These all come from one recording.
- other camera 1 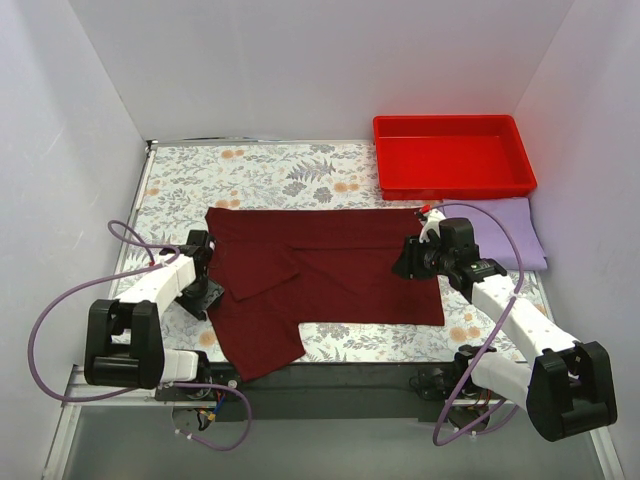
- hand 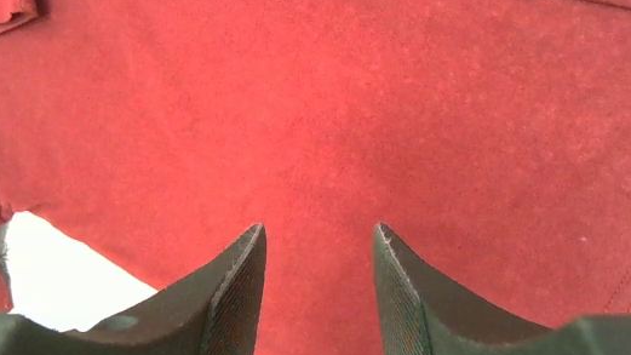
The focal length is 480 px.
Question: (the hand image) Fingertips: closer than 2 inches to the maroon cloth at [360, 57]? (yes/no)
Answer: no

